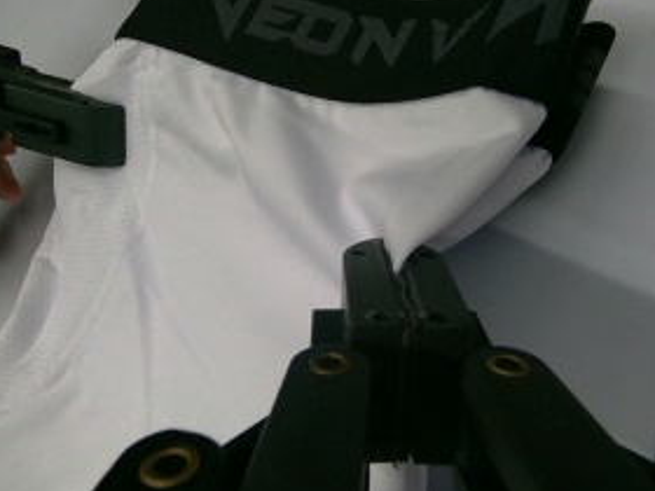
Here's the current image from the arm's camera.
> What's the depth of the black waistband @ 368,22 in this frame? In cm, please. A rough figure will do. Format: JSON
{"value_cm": 14}
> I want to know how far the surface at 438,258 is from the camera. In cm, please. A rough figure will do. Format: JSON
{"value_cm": 9}
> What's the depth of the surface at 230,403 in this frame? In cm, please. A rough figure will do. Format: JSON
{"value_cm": 15}
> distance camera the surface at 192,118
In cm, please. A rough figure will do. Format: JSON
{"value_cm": 17}
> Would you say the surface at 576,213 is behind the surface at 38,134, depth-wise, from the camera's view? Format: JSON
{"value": false}
